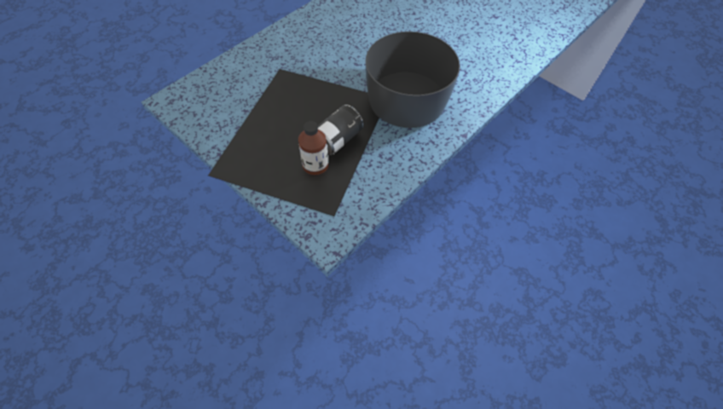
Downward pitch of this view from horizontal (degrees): 58
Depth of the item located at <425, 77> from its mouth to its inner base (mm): 120
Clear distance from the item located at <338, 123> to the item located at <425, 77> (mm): 60
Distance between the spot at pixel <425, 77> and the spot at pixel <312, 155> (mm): 438
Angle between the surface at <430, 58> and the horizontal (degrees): 84
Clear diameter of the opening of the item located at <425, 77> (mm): 223
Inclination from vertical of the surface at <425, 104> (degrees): 4
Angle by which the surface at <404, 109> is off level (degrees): 85
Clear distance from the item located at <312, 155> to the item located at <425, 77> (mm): 174
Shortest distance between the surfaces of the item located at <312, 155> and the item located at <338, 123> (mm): 7
